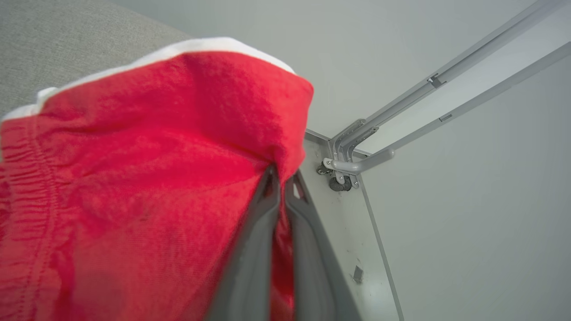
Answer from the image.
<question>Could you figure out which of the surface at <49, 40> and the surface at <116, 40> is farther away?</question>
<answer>surface at <116, 40></answer>
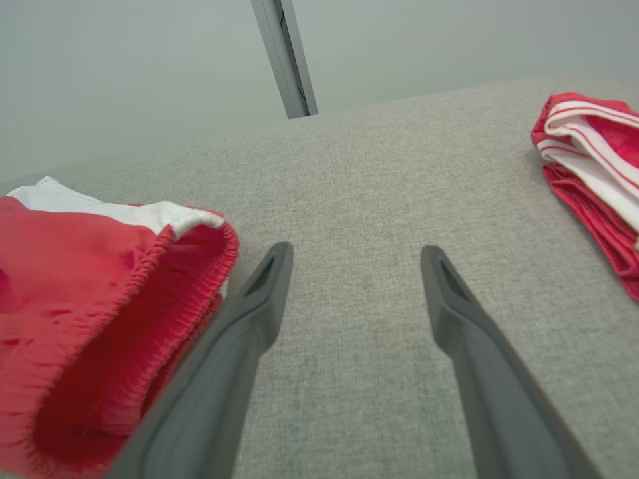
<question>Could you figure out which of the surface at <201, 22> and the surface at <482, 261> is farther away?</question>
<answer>surface at <201, 22></answer>
